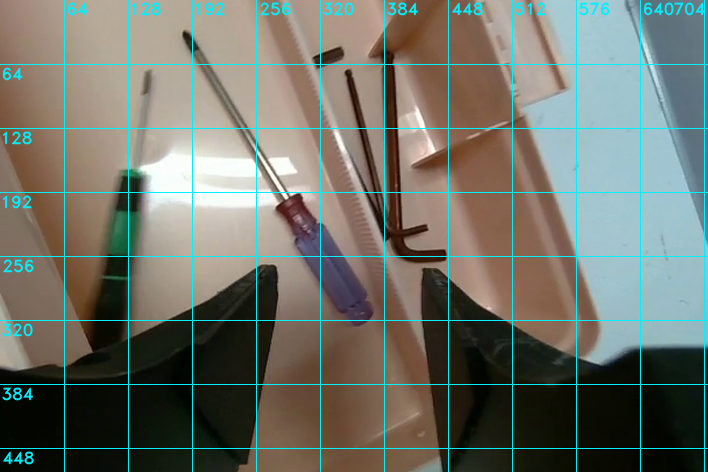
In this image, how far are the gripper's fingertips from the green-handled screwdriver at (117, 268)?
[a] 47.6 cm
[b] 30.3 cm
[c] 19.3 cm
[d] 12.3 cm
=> [d] 12.3 cm
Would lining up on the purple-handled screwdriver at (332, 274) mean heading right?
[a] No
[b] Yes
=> [a] No
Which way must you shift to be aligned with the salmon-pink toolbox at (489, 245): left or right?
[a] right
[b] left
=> [a] right
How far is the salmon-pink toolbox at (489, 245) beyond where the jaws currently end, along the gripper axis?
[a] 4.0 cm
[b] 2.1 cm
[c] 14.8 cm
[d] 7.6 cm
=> [c] 14.8 cm
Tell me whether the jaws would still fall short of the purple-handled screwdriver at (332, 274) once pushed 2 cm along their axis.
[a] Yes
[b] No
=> [a] Yes
